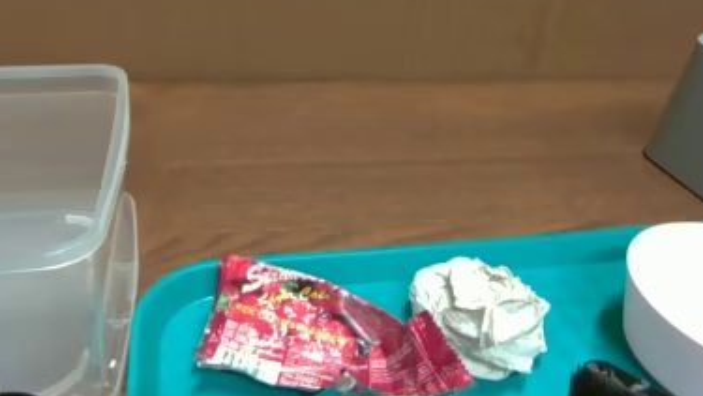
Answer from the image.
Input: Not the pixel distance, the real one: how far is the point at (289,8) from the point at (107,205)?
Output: 15.4 inches.
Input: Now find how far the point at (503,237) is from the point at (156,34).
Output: 14.7 inches.
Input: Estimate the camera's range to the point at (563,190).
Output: 19.2 inches.
